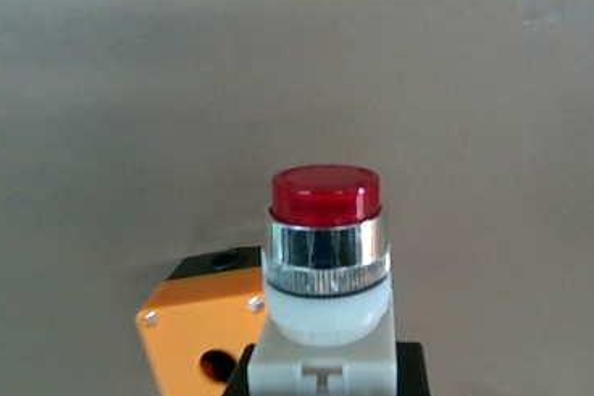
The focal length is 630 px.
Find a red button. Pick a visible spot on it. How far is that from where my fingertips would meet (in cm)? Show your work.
Where the fingertips would meet: pixel (333, 379), depth ≈ 16.4 cm
Red button: pixel (312, 196), depth ≈ 13.3 cm
Ahead = object depth − fingertip depth = 13.3 − 16.4 = -3.1 cm
Right of the fingertips ≈ -0.3 cm
Down from the fingertips ≈ -5.1 cm
Straight-line distance = √(ahead² + right² + down²) = √((-3.1)² + (-0.3)² + (-5.1)²) = 6.0 cm
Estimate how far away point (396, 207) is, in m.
0.36
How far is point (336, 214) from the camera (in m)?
0.13
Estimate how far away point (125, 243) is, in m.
0.38
